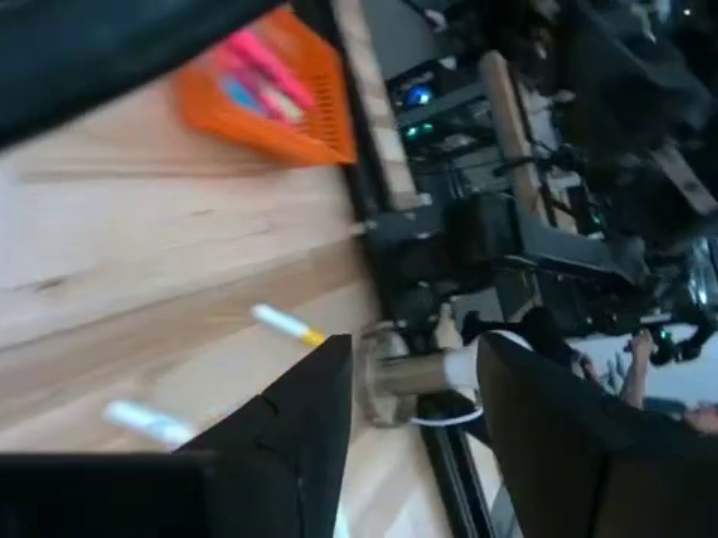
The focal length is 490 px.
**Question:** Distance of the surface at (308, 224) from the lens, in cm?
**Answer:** 45

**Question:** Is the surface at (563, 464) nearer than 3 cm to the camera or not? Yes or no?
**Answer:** no

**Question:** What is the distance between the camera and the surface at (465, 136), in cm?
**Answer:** 250

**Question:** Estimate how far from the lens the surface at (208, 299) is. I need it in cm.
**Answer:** 33

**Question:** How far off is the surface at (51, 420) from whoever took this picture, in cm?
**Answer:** 23

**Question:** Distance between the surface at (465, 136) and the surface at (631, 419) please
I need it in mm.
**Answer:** 2584

